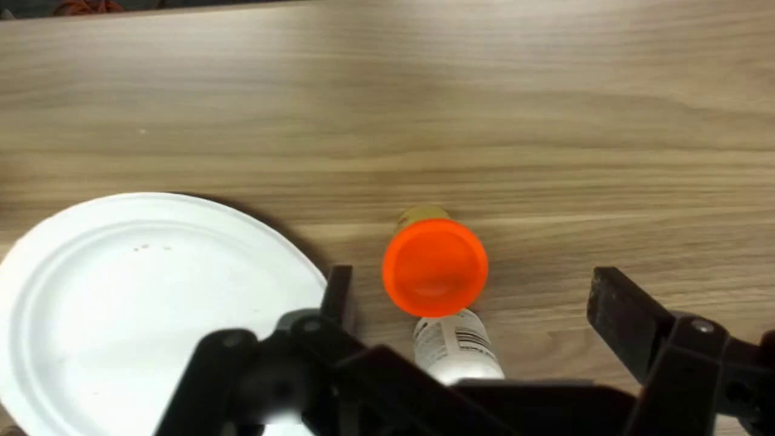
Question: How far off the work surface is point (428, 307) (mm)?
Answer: 56 mm.

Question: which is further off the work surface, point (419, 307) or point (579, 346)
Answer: Point (419, 307).

